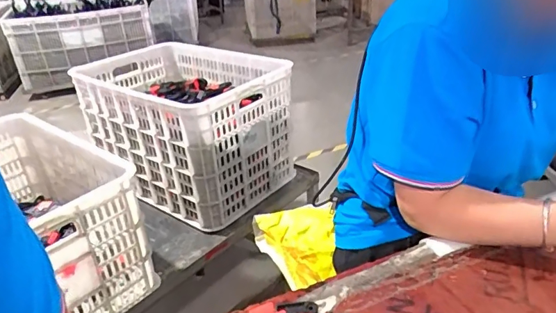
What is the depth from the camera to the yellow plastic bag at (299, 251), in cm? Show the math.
Edge pixels: (294, 208), (294, 290)
Real span across the view ≈ 19.0 cm
Span in pixels = 290 - 208 = 82 px
Focal length ≈ 450 px
Distance from the camera = focal length · real span / span in pixels = 450 · 19.0 / 82 = 104.3 cm
